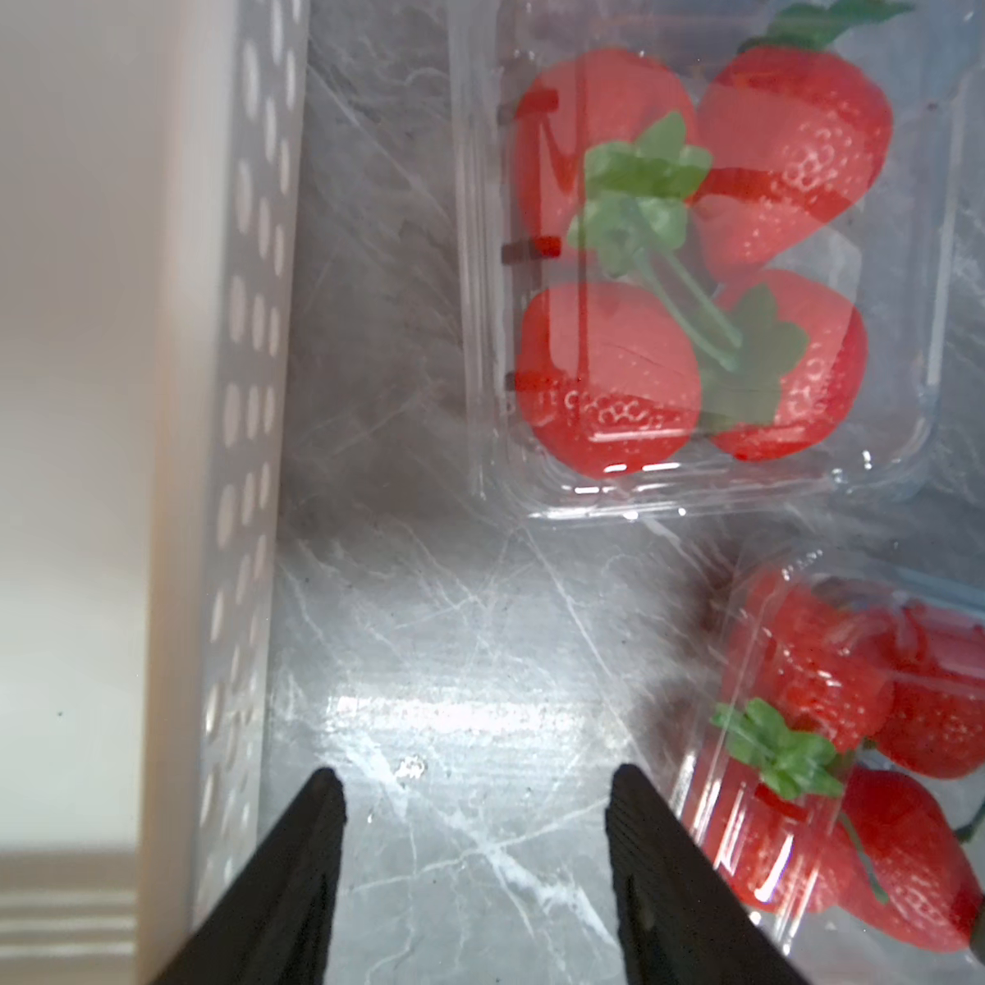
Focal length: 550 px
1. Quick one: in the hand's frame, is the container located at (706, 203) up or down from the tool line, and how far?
For the arm to point straight at the container located at (706, 203), its up/down shift in gripper coordinates is 8.5 cm up.
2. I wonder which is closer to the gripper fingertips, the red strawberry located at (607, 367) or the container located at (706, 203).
Out of the red strawberry located at (607, 367) and the container located at (706, 203), the TCP is closer to the red strawberry.
